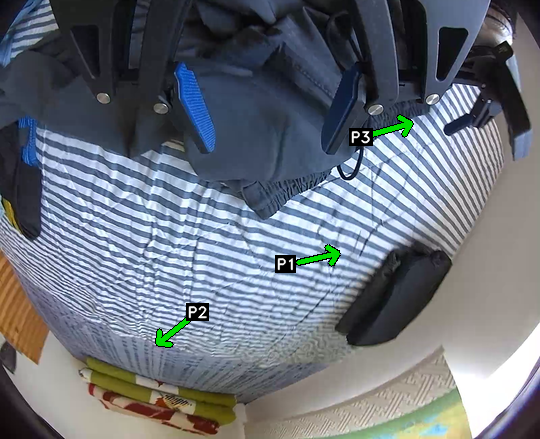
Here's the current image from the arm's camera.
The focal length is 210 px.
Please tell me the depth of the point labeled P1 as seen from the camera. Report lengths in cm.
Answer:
around 31.9 centimetres
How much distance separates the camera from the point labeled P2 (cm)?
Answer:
around 41.8 centimetres
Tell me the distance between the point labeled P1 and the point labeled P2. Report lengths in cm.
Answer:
around 51.5 centimetres
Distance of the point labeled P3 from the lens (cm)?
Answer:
around 23.3 centimetres
